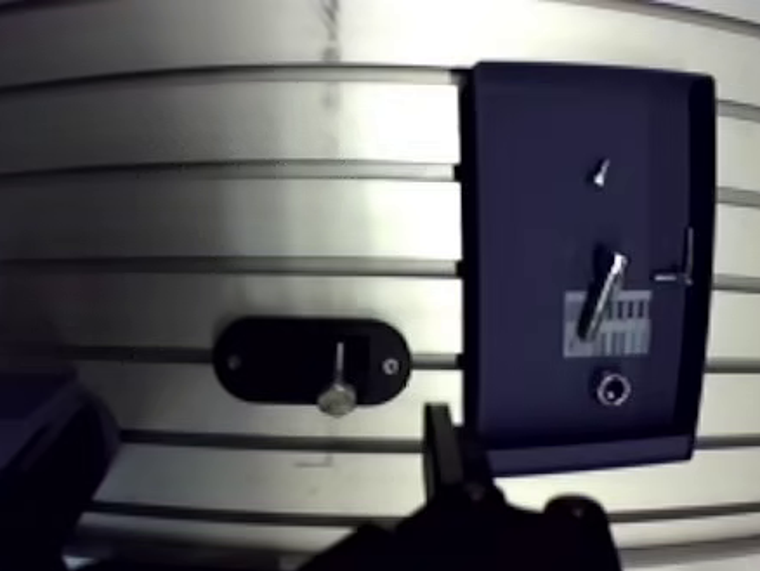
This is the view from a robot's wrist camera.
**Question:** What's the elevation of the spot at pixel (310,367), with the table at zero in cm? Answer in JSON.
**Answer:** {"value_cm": 1.8}

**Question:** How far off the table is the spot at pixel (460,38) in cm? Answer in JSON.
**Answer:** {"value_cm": 0.0}

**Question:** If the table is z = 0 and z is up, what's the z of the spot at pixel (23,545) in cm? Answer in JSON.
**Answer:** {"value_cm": 25.1}

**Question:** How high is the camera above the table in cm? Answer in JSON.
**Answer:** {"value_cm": 33.8}

